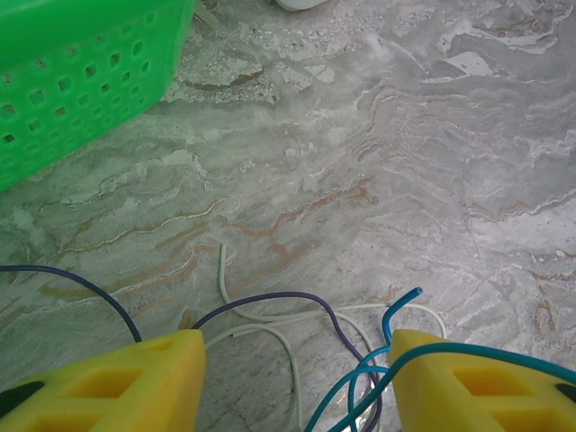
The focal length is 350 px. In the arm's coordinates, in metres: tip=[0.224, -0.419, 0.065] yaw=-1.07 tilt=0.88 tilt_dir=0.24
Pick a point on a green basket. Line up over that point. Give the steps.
Green basket: pixel (73, 81)
Going straight down, the gripper lands at: (261, 353)
Offset right in the image ≈ -0.063 m
Offset up in the image ≈ 0.063 m
Image right, in the arm's axes = (cos(yaw), sin(yaw)) = (cos(-1.07), sin(-1.07)) = (0.480, -0.877)
Image up, in the arm's axes = (-sin(yaw), cos(yaw)) = (0.877, 0.480)
Move = offset right × image right + offset up × image up = -0.063 × (0.480, -0.877) + 0.063 × (0.877, 0.480) = (0.025, 0.085) m
Goal = tip + move = (0.224, -0.419) + (0.025, 0.085) = (0.249, -0.334) m
Distance to move = √(0.025² + 0.085²) = 0.089 m
Lined up before moving (within 0.02 m)? 0.089 ≥ 0.02, so no
